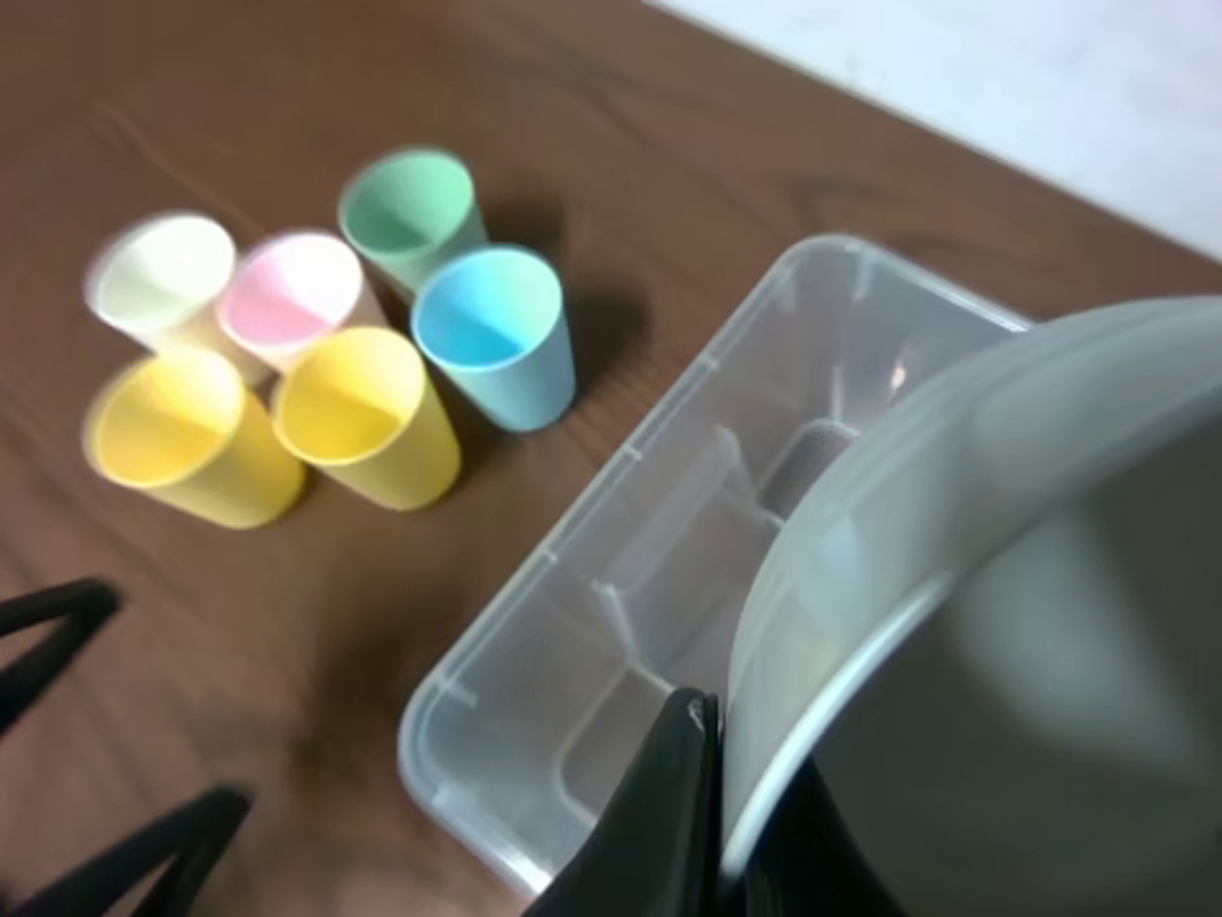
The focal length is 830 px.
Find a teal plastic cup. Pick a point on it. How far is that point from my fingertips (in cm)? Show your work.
Where the fingertips would meet: at (713, 758), depth: about 9.5 cm
Teal plastic cup: at (408, 212), depth: about 48.5 cm
Ahead = object depth - fingertip depth = 48.5 - 9.5 = 39.0 cm
Right of the fingertips: about -18.1 cm
Down from the fingertips: about -17.8 cm
Straight-line distance = sqrt(ahead^2 + right^2 + down^2) = sqrt(39.0^2 + (-18.1)^2 + (-17.8)^2) = 46.5 cm
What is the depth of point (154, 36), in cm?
67.1
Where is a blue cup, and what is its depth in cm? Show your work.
Location: (487, 314)
Edge pixels: (445, 268), (573, 396)
Size in the image = sqrt((573 - 445)^2 + (396 - 268)^2) = 181 px
Actual size: about 9.4 cm
Distance = focal length * actual size / size in the image = 830 * 9.4 / 181 = 43.1 cm
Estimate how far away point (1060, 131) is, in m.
0.50
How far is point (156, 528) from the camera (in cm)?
46.6
